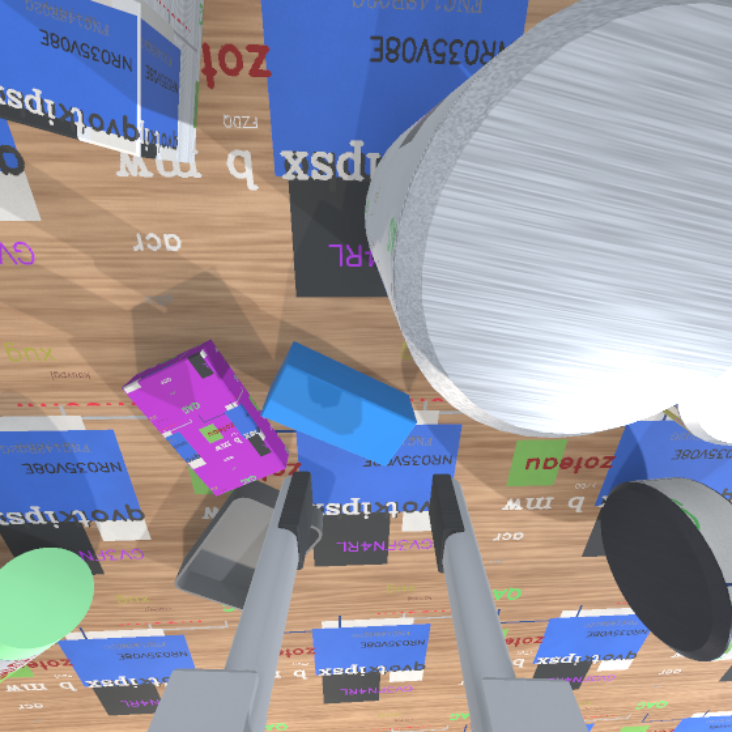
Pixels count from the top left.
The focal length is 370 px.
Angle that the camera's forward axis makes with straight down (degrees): 26
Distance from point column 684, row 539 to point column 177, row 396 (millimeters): 249
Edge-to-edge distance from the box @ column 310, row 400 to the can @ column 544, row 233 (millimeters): 47
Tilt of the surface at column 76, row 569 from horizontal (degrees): 90
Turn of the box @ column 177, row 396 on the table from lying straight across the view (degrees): 66
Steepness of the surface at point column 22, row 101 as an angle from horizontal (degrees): 0
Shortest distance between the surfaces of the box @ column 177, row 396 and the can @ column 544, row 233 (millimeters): 86
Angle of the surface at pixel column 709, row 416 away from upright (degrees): 90
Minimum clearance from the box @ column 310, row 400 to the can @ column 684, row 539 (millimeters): 135
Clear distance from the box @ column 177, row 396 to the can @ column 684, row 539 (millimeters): 193
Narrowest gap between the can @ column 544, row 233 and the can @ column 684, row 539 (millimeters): 138
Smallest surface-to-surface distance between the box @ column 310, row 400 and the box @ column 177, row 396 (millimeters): 11
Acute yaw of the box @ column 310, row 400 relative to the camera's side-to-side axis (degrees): 29
